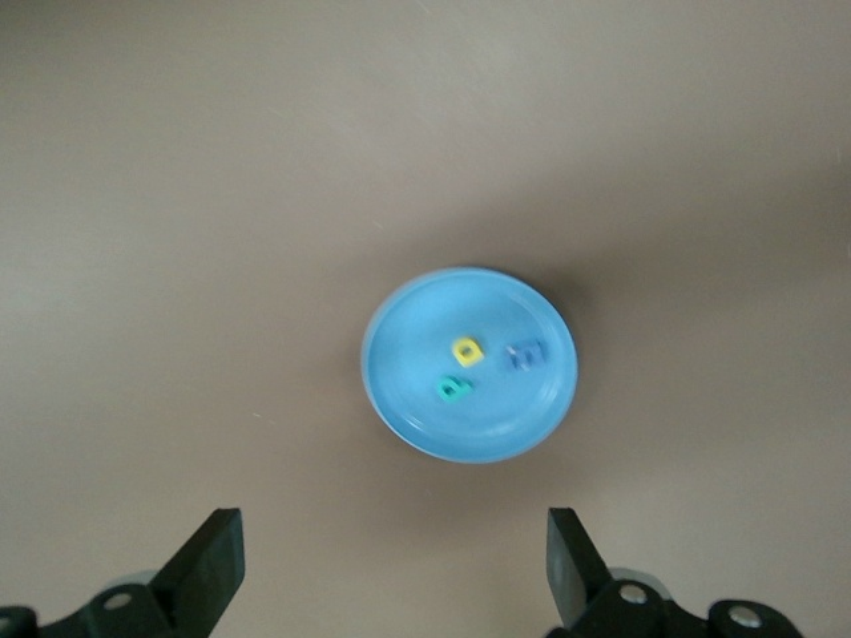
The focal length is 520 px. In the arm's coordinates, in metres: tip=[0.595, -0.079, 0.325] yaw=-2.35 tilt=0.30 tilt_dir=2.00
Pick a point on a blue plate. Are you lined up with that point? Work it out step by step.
Blue plate: pixel (412, 412)
Where the gripper would land: (454, 270)
Error right in the picture ≈ -0.043 m
Error up in the picture ≈ -0.150 m
Picture right, in the arm's axes = (cos(yaw), sin(yaw)) = (cos(-2.35), sin(-2.35)) = (-0.703, -0.711)
Picture up, in the arm's axes = (-sin(yaw), cos(yaw)) = (0.711, -0.703)
Move = error right × picture right + error up × picture up = -0.043 × (-0.703, -0.711) + (-0.150) × (0.711, -0.703) = (-0.076, 0.136) m
Target = tip + move = (0.595, -0.079) + (-0.076, 0.136) = (0.519, 0.057) m
Distance to move = √((-0.076)² + 0.136²) = 0.156 m
Lined up (within 0.02 m)? 0.156 ≥ 0.02, so no
